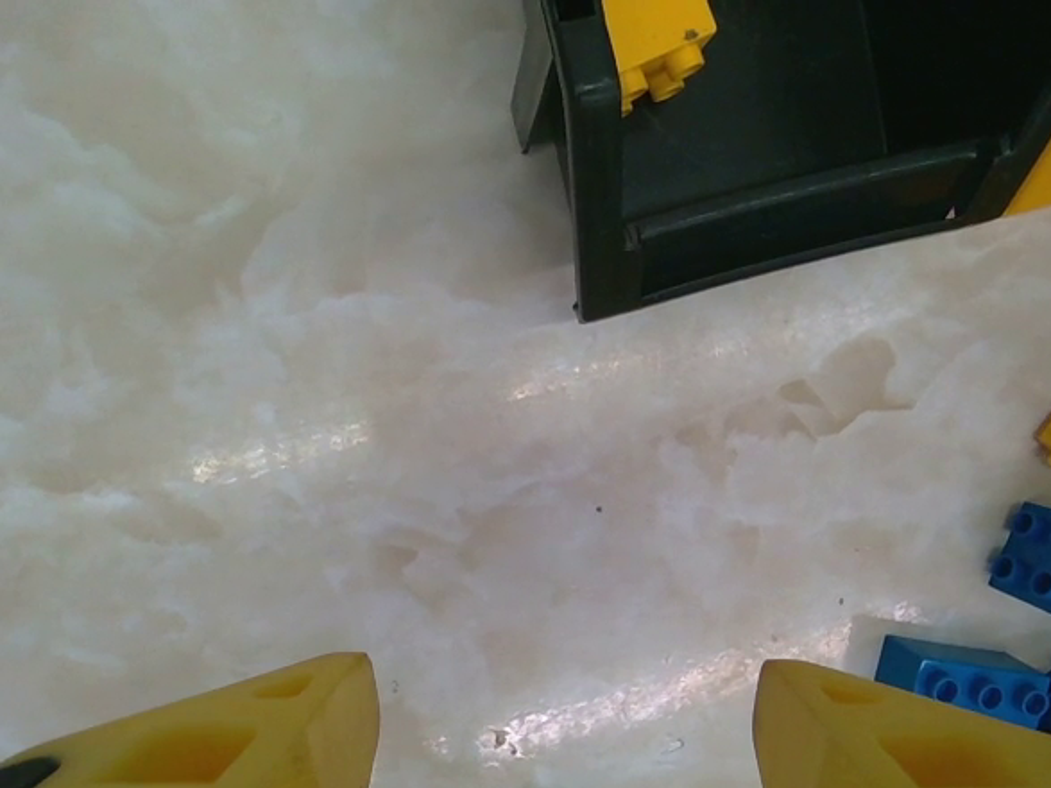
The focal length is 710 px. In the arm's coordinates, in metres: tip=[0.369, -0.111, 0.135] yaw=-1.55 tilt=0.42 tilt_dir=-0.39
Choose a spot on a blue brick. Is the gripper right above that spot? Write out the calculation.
Blue brick: pixel (973, 679)
Where the gripper would land: (496, 519)
Offset right in the image ≈ 0.148 m
Offset up in the image ≈ -0.051 m
Image right, in the arm's axes = (cos(yaw), sin(yaw)) = (cos(-1.55), sin(-1.55)) = (0.021, -1.000)
Image up, in the arm's axes = (-sin(yaw), cos(yaw)) = (1.000, 0.021)
Move = offset right · image right + offset up · image up = 0.148 · (0.021, -1.000) + (-0.051) · (1.000, 0.021) = (-0.048, -0.149) m
New position = tip + move = (0.369, -0.111) + (-0.048, -0.149) = (0.321, -0.260) m
Length of the move = √((-0.048)² + (-0.149)²) = 0.157 m
Lined up (within 0.02 m)? 0.157 ≥ 0.02, so no
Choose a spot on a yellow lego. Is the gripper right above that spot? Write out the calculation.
Yellow lego: pixel (657, 36)
Where the gripper would land: (496, 519)
Offset right in the image ≈ 0.037 m
Offset up in the image ≈ 0.124 m
Image right, in the arm's axes = (cos(yaw), sin(yaw)) = (cos(-1.55), sin(-1.55)) = (0.021, -1.000)
Image up, in the arm's axes = (-sin(yaw), cos(yaw)) = (1.000, 0.021)
Move = offset right · image right + offset up · image up = 0.037 · (0.021, -1.000) + 0.124 · (1.000, 0.021) = (0.125, -0.034) m
New position = tip + move = (0.369, -0.111) + (0.125, -0.034) = (0.494, -0.145) m
Length of the move = √(0.125² + (-0.034)²) = 0.130 m
Lined up (within 0.02 m)? 0.130 ≥ 0.02, so no
